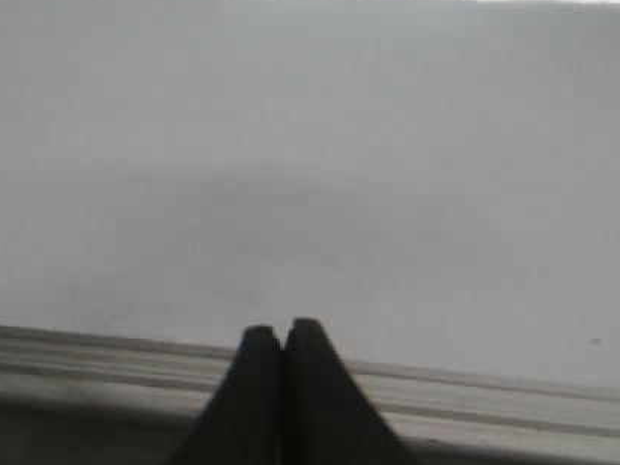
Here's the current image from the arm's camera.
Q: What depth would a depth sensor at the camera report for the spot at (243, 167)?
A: 19.6cm.
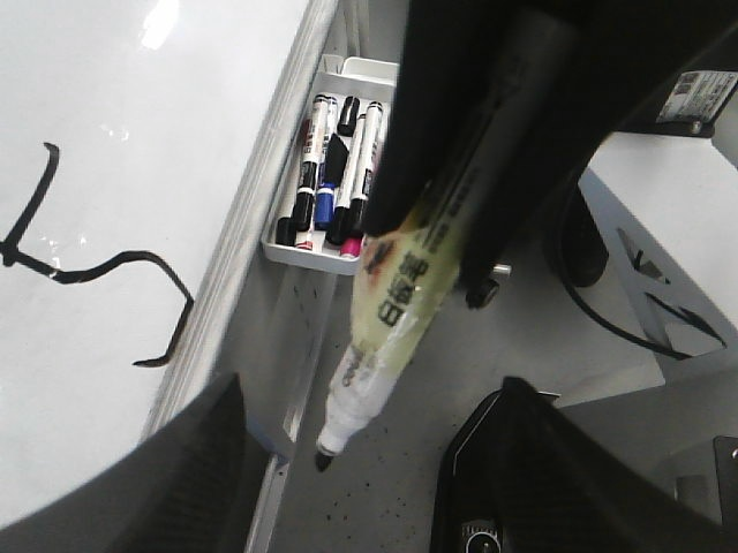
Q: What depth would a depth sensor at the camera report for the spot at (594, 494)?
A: 7.4cm.
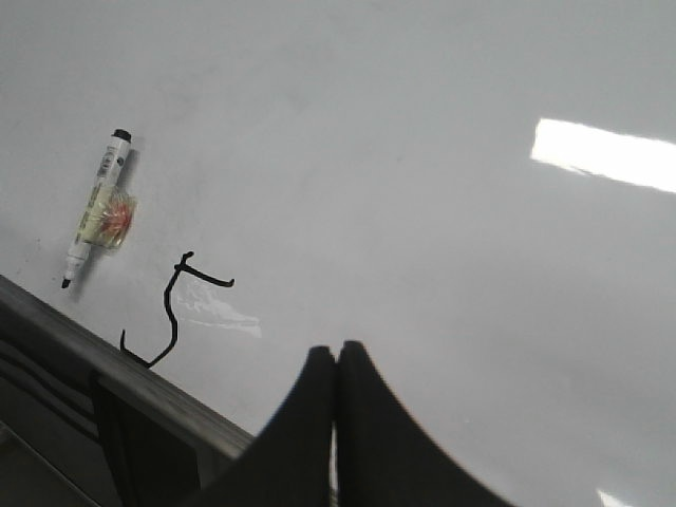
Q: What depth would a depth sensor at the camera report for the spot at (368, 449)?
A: 7.4cm.
